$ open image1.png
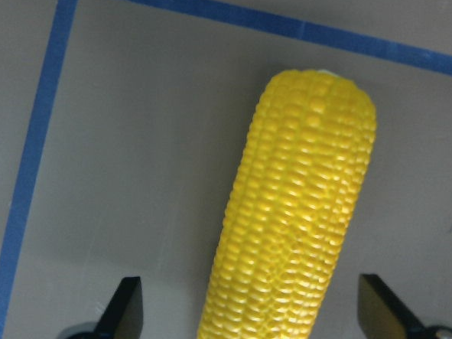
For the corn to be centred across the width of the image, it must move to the left.
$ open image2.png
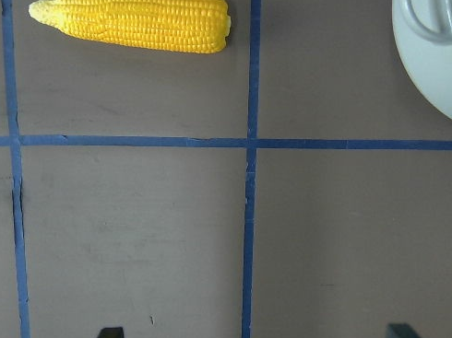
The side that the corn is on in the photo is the left.
